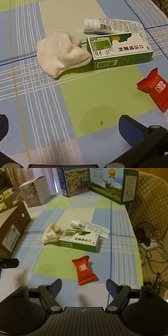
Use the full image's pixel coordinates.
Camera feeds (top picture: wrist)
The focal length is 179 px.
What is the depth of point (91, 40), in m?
0.304
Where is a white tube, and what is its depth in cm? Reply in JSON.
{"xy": [110, 25], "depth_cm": 34.0}
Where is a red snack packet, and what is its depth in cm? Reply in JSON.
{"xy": [157, 91], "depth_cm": 24.8}
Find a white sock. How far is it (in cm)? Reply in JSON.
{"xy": [62, 54], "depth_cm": 27.2}
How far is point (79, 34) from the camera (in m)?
0.351
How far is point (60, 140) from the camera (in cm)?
24.0
